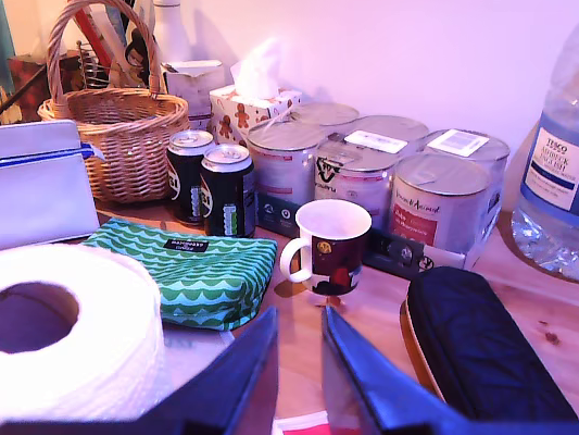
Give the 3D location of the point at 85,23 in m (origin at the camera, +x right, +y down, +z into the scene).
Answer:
(-0.328, -0.312, 0.798)

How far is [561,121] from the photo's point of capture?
0.519 metres

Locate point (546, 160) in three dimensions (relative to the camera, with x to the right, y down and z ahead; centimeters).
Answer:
(28.2, -6.2, 53.9)

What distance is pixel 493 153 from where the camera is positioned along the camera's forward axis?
1.914 ft

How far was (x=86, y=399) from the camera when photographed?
0.162 metres

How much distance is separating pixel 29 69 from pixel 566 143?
3.114 ft

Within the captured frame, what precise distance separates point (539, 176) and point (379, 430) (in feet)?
1.808

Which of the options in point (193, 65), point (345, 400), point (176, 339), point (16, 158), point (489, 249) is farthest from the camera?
point (193, 65)

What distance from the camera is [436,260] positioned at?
1.742 ft

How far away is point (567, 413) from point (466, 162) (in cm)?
29.0

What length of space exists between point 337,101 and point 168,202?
29.8 cm

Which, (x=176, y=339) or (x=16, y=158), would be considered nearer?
(x=176, y=339)

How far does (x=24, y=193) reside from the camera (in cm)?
58.1

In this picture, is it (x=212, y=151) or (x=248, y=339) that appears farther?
(x=212, y=151)

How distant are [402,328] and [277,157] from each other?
0.245 meters

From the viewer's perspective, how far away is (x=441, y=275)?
0.495 m

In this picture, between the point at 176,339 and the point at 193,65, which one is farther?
the point at 193,65

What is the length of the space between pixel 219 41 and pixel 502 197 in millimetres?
507

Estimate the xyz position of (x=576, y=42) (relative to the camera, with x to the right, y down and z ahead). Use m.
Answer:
(0.300, -0.182, 0.516)

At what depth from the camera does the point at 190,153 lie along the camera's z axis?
1.972 ft

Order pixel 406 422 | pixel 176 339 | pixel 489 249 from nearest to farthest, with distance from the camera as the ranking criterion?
pixel 406 422
pixel 176 339
pixel 489 249

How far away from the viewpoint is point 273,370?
4.61 inches

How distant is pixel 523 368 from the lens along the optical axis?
0.390 meters
